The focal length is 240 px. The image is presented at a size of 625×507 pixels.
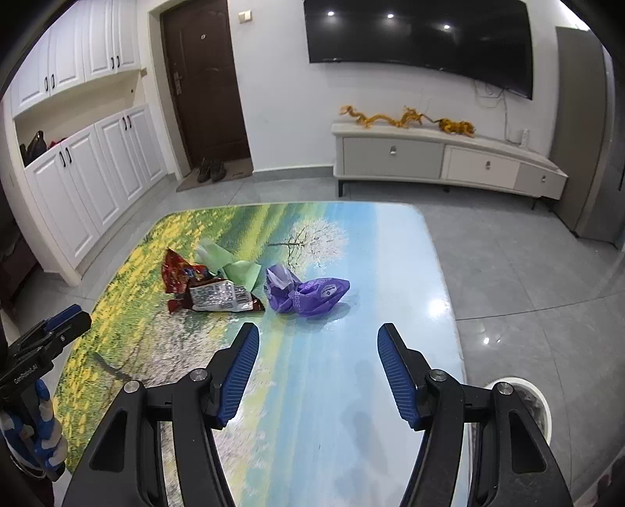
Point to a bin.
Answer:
(543, 405)

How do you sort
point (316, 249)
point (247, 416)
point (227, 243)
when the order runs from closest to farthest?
point (247, 416), point (316, 249), point (227, 243)

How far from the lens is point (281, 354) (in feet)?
0.782

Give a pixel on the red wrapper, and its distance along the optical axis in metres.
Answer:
[177, 273], 0.293 metres

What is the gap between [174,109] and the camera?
1.710 meters

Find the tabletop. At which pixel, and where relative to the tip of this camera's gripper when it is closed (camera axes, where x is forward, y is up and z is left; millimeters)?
[390, 273], offset (178, 27, -94)

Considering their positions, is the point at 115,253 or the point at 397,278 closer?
the point at 397,278

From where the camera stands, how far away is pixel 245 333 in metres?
0.102

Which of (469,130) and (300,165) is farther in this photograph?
(300,165)

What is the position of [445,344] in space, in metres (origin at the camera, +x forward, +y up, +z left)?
(0.224, -0.085, -0.138)

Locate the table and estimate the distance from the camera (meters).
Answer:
(390, 249), 0.340 meters

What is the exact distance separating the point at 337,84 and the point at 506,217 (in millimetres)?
1341

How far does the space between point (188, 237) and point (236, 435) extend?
0.363 m

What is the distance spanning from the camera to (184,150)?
6.641 ft

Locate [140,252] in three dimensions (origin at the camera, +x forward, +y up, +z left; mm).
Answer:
(403, 28, 370)

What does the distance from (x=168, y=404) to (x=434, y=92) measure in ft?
5.622

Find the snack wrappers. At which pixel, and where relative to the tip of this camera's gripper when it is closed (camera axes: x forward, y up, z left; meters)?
[210,286], offset (0.140, 0.011, 0.130)

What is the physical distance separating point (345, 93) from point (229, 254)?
4.564 ft

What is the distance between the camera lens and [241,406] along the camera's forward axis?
19.8 centimetres

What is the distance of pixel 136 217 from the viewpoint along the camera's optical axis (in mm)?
1599

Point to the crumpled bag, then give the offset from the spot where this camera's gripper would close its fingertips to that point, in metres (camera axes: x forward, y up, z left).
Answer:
[312,296], offset (0.123, 0.004, 0.007)

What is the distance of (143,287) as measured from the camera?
1.073 feet

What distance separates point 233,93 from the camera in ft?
5.485
